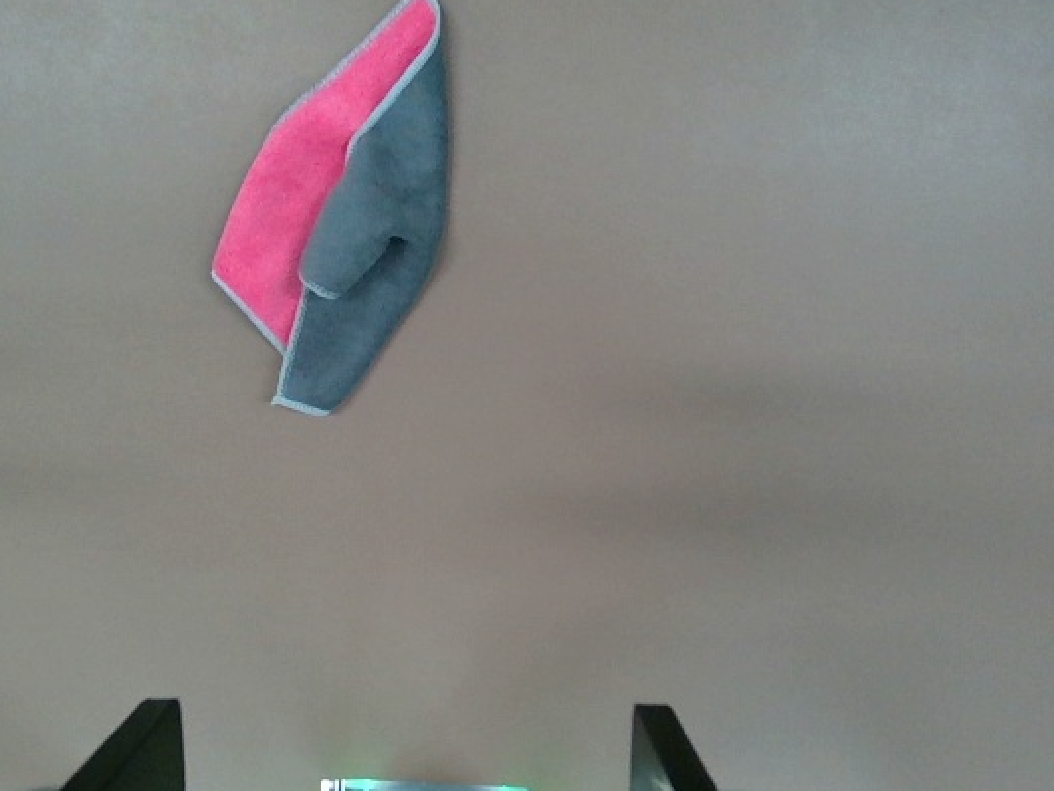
The towel: how wide?

137 millimetres

Check the length of the towel.

252 millimetres

Give me the depth of the towel.

522 millimetres

